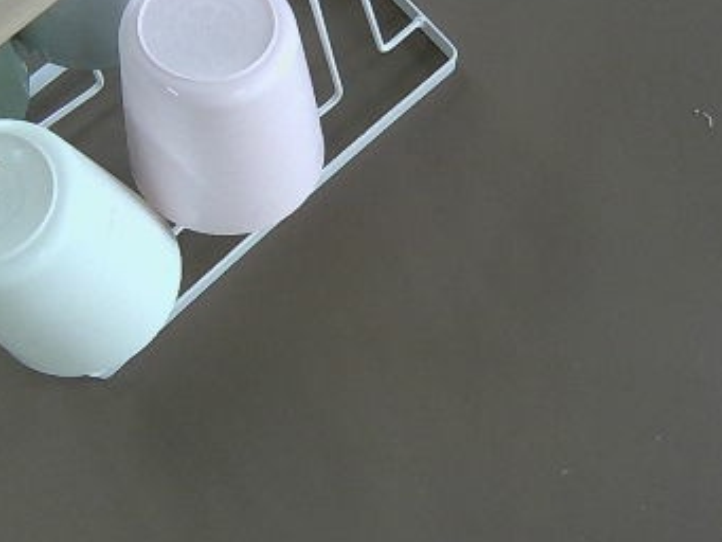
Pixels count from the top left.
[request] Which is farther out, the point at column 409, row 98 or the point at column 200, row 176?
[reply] point at column 409, row 98
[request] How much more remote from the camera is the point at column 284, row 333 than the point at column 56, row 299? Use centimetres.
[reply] 14.0
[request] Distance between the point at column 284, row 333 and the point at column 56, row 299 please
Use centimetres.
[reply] 15.5
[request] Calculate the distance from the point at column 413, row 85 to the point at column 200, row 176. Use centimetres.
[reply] 16.9
